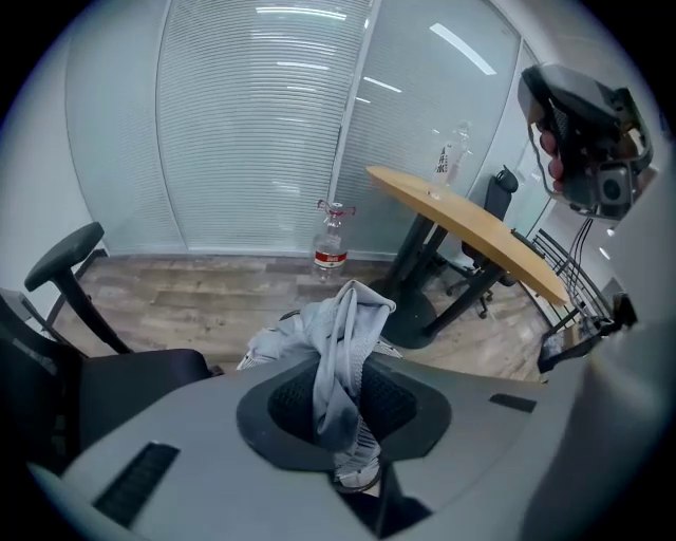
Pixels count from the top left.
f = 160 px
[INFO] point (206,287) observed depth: 85.9 centimetres
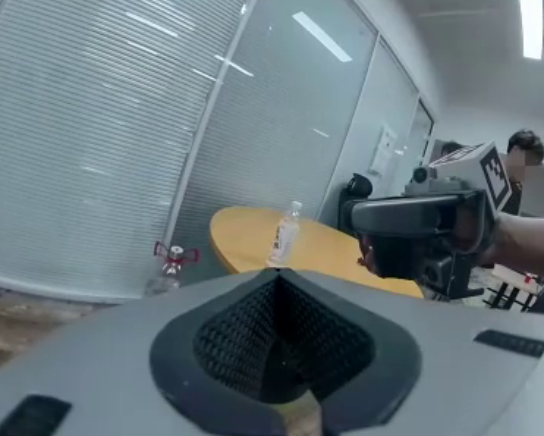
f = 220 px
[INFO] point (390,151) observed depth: 202.3 centimetres
